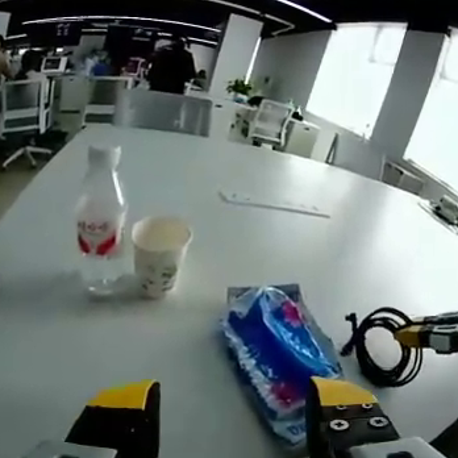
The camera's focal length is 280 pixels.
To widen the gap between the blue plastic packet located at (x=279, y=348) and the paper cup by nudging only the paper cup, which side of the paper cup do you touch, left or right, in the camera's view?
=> Right.
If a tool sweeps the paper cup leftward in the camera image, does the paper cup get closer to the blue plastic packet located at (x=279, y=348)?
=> No.
